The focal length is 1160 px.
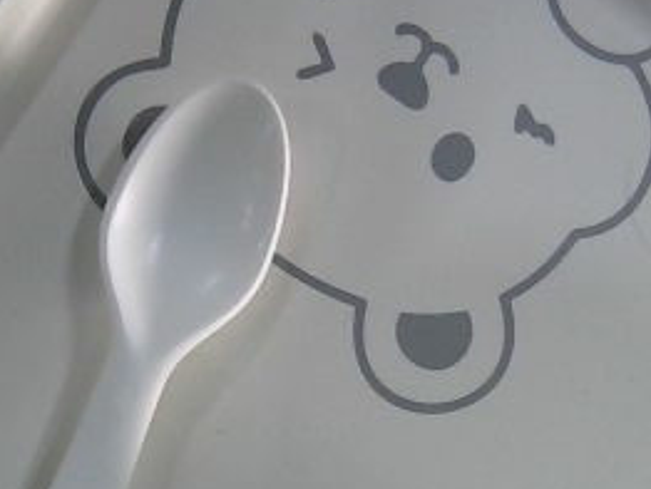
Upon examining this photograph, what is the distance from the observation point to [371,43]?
24.6cm

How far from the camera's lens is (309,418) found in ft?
0.775

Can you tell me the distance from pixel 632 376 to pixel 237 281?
0.089 m

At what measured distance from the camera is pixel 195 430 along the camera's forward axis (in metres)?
0.232

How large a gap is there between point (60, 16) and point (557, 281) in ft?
0.378

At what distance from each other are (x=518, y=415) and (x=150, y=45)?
10.8cm

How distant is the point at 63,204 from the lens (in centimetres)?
23.2

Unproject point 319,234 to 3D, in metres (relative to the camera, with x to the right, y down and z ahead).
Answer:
(-0.001, -0.002, 0.240)

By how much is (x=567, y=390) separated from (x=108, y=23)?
0.399 feet

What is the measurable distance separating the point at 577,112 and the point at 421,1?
0.041m

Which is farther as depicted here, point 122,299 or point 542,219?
point 542,219

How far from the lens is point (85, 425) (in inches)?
8.77

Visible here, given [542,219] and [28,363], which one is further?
[542,219]

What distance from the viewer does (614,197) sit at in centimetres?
25.2

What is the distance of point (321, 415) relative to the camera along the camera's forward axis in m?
0.237

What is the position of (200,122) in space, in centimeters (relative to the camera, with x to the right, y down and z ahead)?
(-2.4, -2.3, 22.9)

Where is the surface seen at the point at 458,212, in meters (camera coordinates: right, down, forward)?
(0.028, -0.007, 0.246)

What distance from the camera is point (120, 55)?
237 mm

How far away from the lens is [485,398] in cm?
24.3

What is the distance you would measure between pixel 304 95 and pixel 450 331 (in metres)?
0.057
